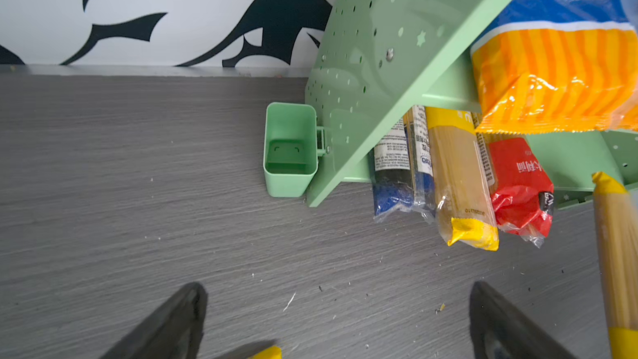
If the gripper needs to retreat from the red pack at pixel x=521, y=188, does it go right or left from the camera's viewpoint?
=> Left
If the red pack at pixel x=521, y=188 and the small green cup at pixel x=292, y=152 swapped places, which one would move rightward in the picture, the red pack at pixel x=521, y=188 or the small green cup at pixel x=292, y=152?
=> The small green cup
